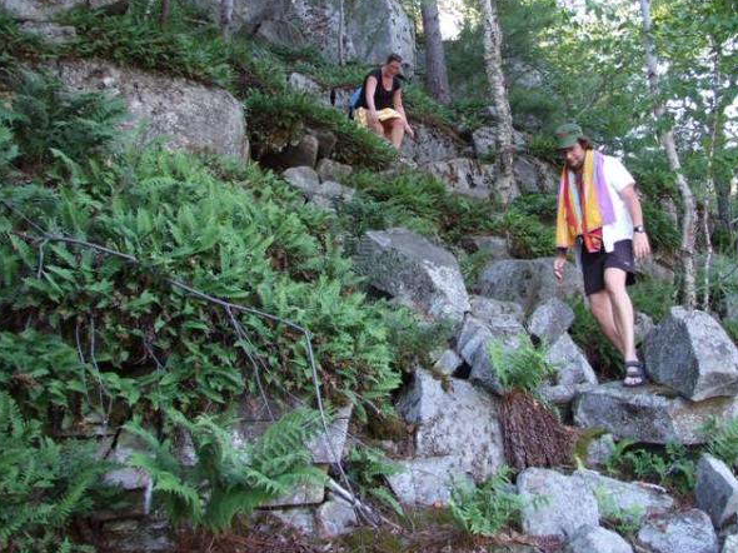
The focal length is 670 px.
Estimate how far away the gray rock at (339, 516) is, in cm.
381.6
